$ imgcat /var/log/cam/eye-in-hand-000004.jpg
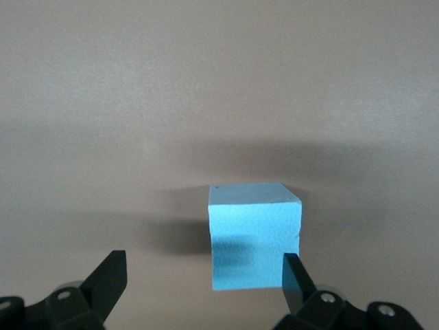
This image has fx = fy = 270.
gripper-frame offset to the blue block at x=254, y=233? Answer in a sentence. Travel 3.0 cm to the right, 2.2 cm up and 0.1 cm forward.
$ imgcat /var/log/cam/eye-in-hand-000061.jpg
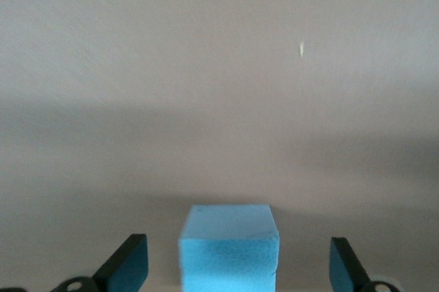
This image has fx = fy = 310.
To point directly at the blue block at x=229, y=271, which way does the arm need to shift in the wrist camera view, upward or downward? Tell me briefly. In the picture, down.
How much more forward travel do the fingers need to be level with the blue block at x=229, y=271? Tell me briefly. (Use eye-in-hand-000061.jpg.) Around 1.5 cm to go.
